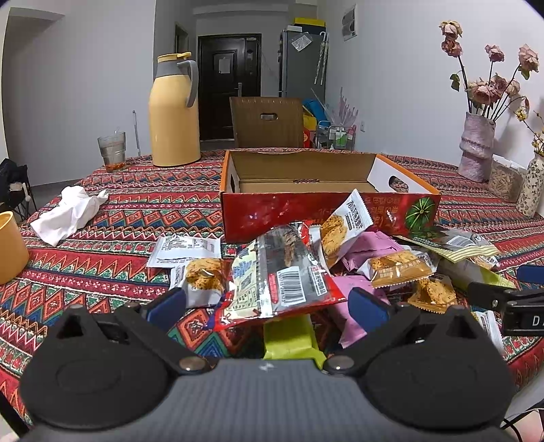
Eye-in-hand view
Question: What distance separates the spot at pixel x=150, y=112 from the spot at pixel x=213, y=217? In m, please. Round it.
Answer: Around 0.41 meters, point to point.

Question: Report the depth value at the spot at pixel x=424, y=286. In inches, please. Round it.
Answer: 9 inches.

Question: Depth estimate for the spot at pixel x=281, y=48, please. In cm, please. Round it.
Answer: Close to 259 centimeters.

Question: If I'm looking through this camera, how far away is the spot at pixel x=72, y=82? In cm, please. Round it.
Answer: Roughly 198 centimeters from the viewpoint.

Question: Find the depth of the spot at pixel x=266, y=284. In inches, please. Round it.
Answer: I'd say 7 inches.

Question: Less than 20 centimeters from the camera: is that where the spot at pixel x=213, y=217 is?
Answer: no

